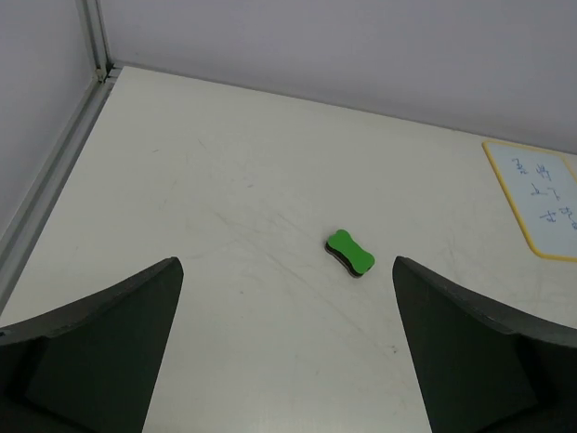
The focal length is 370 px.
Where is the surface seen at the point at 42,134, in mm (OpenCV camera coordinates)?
(-372, -124, 549)

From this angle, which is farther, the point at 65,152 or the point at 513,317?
the point at 65,152

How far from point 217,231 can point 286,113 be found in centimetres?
31.0

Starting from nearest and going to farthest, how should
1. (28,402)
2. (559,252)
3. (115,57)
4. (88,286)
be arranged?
(28,402) < (88,286) < (559,252) < (115,57)

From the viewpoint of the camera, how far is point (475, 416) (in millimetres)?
83

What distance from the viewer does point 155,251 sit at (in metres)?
0.48

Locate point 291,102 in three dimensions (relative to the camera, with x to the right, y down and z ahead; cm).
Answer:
(0.5, -22.8, 73.6)

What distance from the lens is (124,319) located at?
0.10 metres

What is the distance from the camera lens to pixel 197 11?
63.7 centimetres

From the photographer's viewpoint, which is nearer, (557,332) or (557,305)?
(557,332)

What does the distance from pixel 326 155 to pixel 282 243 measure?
21.6cm

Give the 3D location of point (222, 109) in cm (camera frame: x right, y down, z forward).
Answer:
(-12.3, -19.9, 68.0)

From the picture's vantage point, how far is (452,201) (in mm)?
662

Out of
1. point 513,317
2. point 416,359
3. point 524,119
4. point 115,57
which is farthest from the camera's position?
point 524,119

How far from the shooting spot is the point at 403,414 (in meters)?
0.42

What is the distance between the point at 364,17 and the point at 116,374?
69.1cm

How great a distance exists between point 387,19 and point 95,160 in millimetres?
541

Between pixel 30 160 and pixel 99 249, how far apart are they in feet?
0.63

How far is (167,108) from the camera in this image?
0.65 m

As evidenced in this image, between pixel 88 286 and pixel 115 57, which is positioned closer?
pixel 88 286

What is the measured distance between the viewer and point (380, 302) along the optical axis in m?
0.50

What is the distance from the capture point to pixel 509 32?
2.143 feet

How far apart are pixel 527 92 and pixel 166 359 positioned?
83.0 cm
